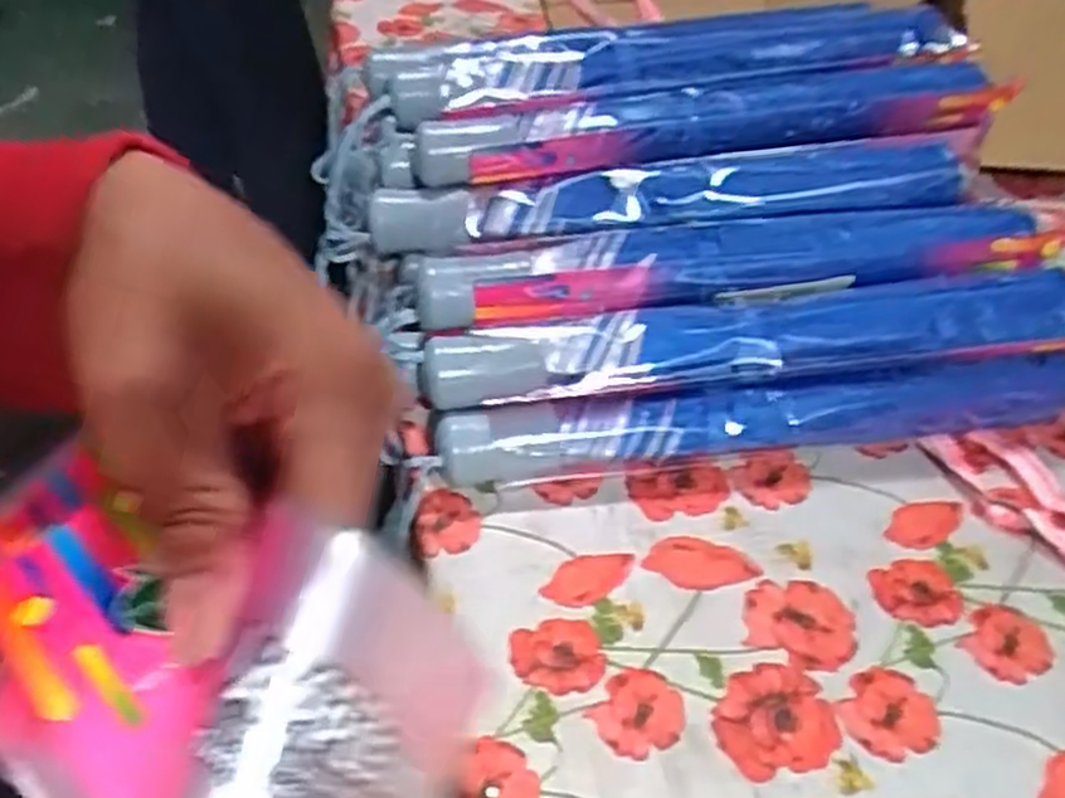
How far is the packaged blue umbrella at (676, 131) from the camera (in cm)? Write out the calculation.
Opposite edges: (411, 162), (1014, 89)
True size ≈ 35.1 cm
Size in pixels = √((1014 - 411)² + (162 - 89)²) = 607 px
Focal length ≈ 920 px
Depth = focal length · true size / size in pixels = 920 · 35.1 / 607 = 53.2 cm
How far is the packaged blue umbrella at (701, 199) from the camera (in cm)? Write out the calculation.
Opposite edges: (366, 225), (964, 165)
True size ≈ 34.7 cm
Size in pixels = √((964 - 366)² + (225 - 165)²) = 601 px
Depth = focal length · true size / size in pixels = 920 · 34.7 / 601 = 53.1 cm
